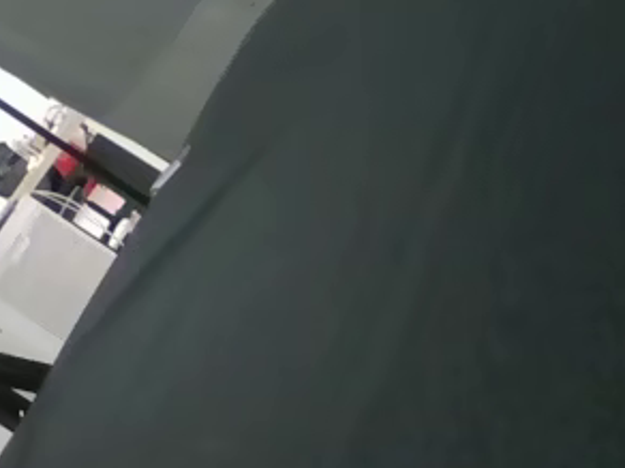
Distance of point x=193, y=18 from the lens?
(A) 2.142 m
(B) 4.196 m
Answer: A
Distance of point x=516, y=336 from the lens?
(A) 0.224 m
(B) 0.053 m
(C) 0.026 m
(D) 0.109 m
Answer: A
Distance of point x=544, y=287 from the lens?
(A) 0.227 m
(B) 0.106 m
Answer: A
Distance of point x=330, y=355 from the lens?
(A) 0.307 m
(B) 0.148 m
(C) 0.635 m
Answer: A
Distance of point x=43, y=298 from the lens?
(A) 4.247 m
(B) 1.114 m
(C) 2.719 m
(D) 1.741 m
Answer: C
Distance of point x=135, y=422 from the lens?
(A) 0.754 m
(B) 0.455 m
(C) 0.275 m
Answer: B
